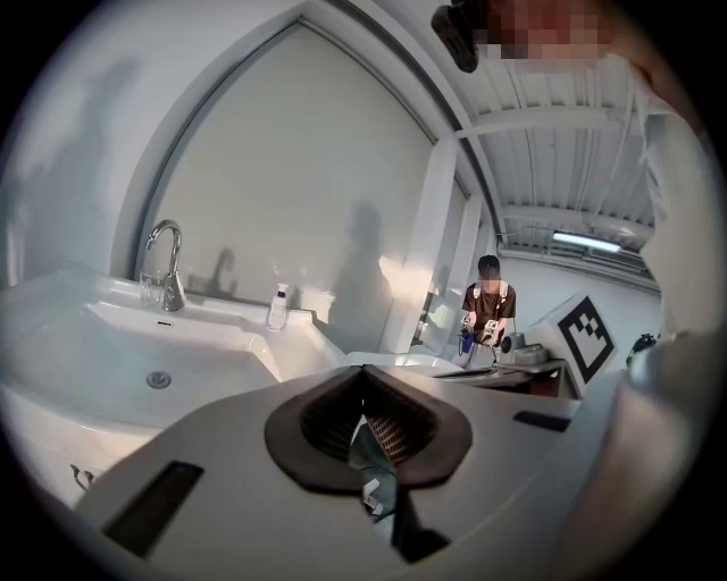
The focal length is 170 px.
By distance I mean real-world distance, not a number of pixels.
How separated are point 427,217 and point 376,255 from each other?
0.60 metres

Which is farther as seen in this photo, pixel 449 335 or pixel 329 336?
pixel 449 335

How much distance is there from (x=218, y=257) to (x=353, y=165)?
837 mm

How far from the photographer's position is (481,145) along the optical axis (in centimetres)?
123.1

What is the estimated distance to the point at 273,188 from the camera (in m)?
0.64

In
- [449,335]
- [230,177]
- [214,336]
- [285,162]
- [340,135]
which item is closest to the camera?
[214,336]

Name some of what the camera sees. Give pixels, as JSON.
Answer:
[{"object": "sink", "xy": [138, 342]}]

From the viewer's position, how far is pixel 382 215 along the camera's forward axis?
3.545 feet

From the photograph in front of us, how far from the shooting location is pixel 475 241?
6.146 ft

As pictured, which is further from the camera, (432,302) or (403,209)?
(432,302)

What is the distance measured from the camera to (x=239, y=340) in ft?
1.45

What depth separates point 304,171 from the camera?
0.70 meters

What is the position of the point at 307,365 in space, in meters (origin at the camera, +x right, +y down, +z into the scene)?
(-0.143, 0.212, 0.415)

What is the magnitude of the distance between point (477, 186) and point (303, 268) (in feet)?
7.63

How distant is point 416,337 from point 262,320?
1850 millimetres

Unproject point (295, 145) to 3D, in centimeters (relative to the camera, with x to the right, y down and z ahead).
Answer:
(-30.6, -65.5, 64.0)

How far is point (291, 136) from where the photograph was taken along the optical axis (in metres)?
0.61

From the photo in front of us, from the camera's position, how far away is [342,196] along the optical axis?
0.87 m
